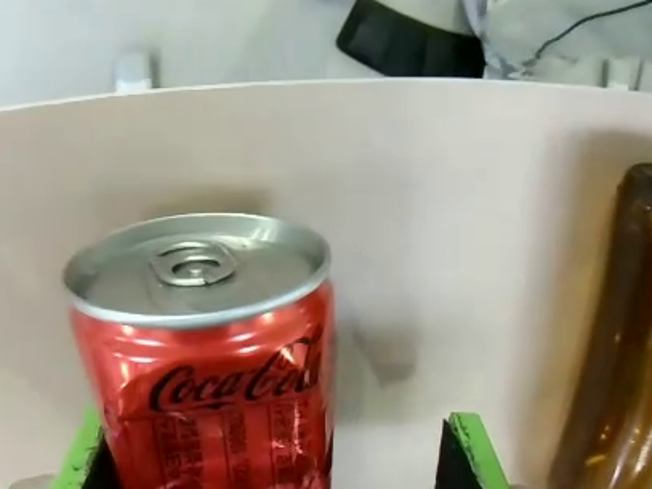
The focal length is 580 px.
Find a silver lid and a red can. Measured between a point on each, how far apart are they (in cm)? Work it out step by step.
Silver lid: at (185, 271), depth ≈ 10.6 cm
Red can: at (202, 311), depth ≈ 9.2 cm
Difference in the image plane ≈ 0.8 cm
Depth difference = 10.6 - 9.2 = 1.4 cm
Distance = sqrt(difference in the image plane^2 + depth difference^2) = sqrt(0.8^2 + 1.4^2) = 1.6 cm
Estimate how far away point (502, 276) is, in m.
0.149
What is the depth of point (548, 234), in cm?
14.6
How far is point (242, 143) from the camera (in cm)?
13.0
